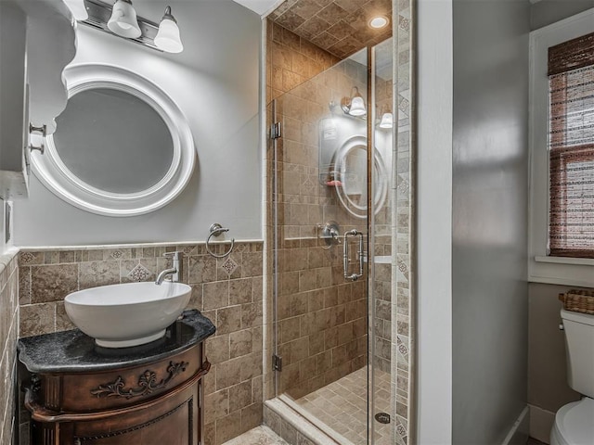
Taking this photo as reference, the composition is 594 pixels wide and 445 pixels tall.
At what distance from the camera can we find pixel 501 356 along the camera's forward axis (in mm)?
1634

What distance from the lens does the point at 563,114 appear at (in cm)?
188

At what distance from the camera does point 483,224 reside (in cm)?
144

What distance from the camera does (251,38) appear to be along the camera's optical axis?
2.05 meters

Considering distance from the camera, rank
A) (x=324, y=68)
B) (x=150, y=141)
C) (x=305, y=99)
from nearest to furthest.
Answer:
(x=150, y=141) < (x=305, y=99) < (x=324, y=68)

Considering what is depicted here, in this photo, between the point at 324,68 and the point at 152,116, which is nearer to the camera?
the point at 152,116

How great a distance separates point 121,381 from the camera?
1.06 metres

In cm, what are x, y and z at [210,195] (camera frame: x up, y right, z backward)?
(16, -50, -184)

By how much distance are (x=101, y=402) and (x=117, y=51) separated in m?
1.52

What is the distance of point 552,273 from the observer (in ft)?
6.24

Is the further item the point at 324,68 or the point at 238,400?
the point at 324,68

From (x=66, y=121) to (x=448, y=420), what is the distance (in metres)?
1.99

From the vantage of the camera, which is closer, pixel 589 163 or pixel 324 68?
pixel 589 163

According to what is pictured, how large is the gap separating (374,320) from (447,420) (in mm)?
457

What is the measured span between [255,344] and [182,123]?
138 centimetres

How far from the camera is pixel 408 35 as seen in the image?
126 centimetres

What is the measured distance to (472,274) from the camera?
52.7 inches

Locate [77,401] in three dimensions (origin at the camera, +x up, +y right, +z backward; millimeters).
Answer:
(-576, -704, -1021)

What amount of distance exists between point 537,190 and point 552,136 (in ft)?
1.08

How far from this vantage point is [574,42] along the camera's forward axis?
184 centimetres

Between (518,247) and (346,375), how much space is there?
1.24m

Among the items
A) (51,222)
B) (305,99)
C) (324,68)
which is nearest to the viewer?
(51,222)

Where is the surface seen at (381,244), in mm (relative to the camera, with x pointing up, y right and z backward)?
(-100, 388, -1453)
